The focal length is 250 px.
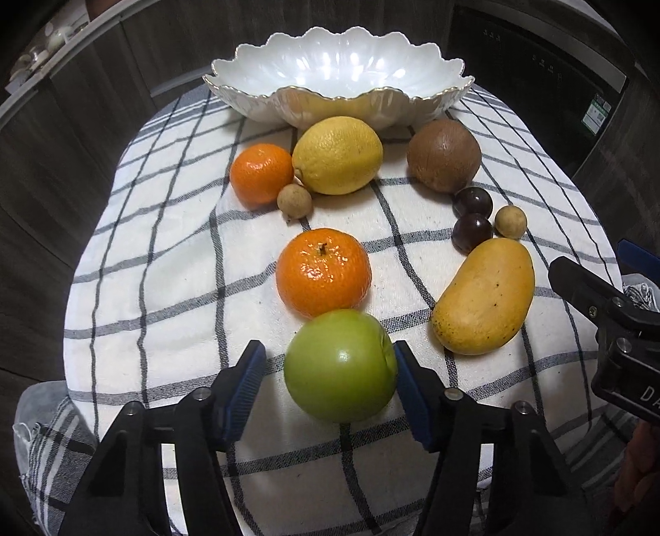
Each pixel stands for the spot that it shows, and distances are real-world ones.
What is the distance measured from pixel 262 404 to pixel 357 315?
7.0cm

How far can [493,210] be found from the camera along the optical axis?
170mm

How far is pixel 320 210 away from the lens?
0.171 meters

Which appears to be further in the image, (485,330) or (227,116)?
(227,116)

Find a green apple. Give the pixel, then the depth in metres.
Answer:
[340,366], 0.084 metres

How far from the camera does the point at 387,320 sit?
13.5 cm

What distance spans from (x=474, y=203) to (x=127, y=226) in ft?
0.931

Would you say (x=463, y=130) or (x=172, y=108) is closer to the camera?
(x=463, y=130)

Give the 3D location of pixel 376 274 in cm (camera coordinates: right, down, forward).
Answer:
(2.9, -0.3, 14.8)

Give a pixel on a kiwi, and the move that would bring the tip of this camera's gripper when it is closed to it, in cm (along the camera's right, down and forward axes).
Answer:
(444, 154), offset (7.9, -12.0, 1.3)

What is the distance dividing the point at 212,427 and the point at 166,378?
0.086m

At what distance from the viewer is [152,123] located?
0.863 ft

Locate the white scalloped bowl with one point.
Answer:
[338,96]

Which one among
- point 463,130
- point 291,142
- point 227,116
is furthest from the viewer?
point 227,116

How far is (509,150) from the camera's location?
0.209 meters

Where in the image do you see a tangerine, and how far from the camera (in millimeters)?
(324,271), 111 millimeters

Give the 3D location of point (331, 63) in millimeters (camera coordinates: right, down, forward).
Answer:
(7, -311, 267)

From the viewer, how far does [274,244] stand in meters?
0.159

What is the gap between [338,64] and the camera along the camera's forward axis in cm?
26.7

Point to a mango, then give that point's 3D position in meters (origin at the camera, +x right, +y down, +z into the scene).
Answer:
[485,295], at (0.077, 0.007, 0.106)

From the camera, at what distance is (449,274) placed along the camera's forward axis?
0.147m

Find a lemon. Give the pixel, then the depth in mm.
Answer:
(338, 154), 137 mm

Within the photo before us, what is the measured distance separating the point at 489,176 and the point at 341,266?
18.8 cm
